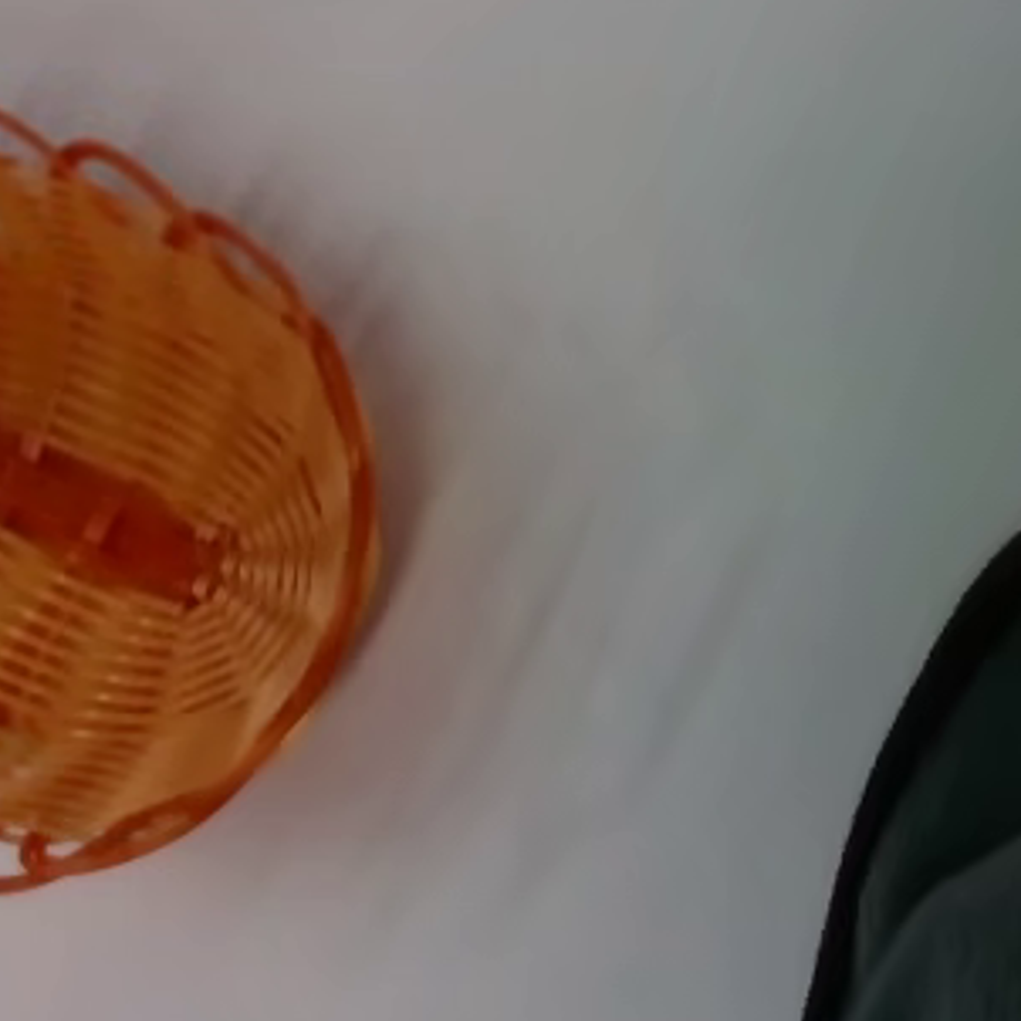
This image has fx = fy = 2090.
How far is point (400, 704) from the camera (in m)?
0.369
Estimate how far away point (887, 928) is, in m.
0.336
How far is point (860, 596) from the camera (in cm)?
35.8
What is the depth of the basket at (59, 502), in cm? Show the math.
Physical span ≈ 13.0 cm
Opposite edges: (57, 150), (57, 877)
Apparent span = 877 - 150 = 727 px
Distance = focal length * physical span / apparent span = 2090 * 13.0 / 727 = 37.4 cm
